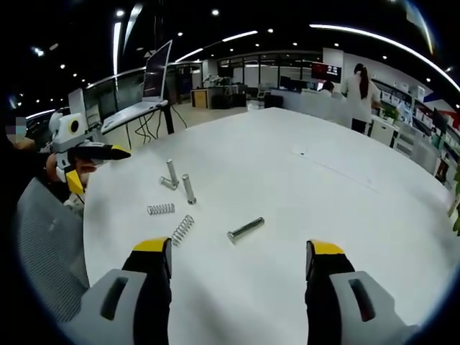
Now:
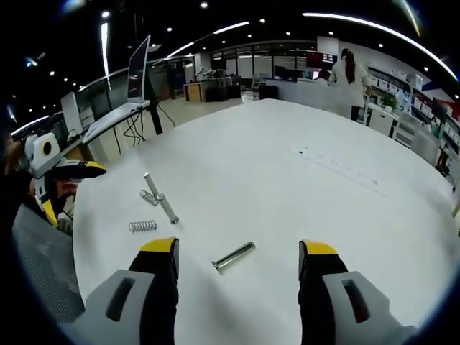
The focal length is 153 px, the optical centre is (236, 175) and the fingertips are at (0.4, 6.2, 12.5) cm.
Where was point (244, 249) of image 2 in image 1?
[255, 224]
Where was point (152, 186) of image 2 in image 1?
[173, 172]
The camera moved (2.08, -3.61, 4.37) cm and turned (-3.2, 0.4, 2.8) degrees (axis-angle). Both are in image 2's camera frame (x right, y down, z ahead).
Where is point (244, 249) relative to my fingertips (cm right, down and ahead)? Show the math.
Match in image 1: (255, 224)
Lens distortion: too large to triangulate
Estimated depth: about 18.3 cm
Right of the camera: about 1.1 cm
Down from the camera: about 9.7 cm
From the fingertips = (right, down, depth) - fingertips = (1.1, 9.7, 18.3) - (0.4, 6.2, 12.5) = (0.7, 3.5, 5.8) cm
If I closed now, would that point be between the fingertips? no
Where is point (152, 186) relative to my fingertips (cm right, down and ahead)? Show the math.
Match in image 1: (173, 172)
Lens distortion: too large to triangulate
Estimated depth: about 25.0 cm
Right of the camera: about -15.3 cm
Down from the camera: about 1.9 cm
From the fingertips = (right, down, depth) - fingertips = (-15.3, 1.9, 25.0) - (0.4, 6.2, 12.5) = (-15.7, -4.3, 12.5) cm
If I closed now, would that point be between the fingertips? no
